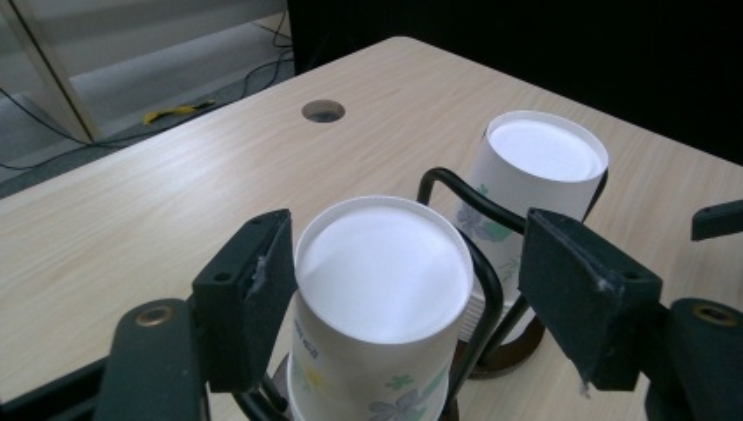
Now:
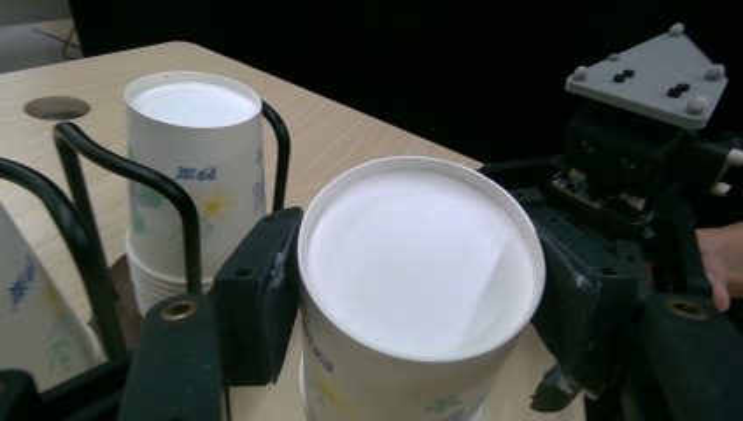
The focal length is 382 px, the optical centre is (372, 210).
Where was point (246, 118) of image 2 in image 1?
[599, 167]
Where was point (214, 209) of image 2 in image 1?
hidden
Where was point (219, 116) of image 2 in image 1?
[571, 164]
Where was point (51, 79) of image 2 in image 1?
[313, 84]
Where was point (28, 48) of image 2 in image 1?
[250, 40]
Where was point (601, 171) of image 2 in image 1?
out of view
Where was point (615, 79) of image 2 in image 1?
out of view
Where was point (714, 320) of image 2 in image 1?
on the gripper
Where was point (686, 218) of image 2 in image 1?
moved
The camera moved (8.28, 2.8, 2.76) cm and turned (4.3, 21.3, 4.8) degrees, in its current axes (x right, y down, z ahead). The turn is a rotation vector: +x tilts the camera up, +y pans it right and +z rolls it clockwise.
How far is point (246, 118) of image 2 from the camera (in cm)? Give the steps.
Same point in image 1: (599, 167)
Lens distortion: small
Corrected for the turn = (599, 167) rotated by (-4.3, -21.3, -4.8) degrees = (432, 189)
Disparity in x = 432 - 246 = 186 px
Pixels from centre = 432 - 372 = 60 px
Depth = (focal length · move right - pixels from centre · move ahead) / disparity = (382 · 8.28 - 60 · 2.76) / 186 = (3162.96 - 165.6) / 186 = 2997.36 / 186 = 16.1 cm
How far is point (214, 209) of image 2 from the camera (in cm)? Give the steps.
Same point in image 1: hidden, so can't triangulate
Depth by eye ≈ 16.7 cm
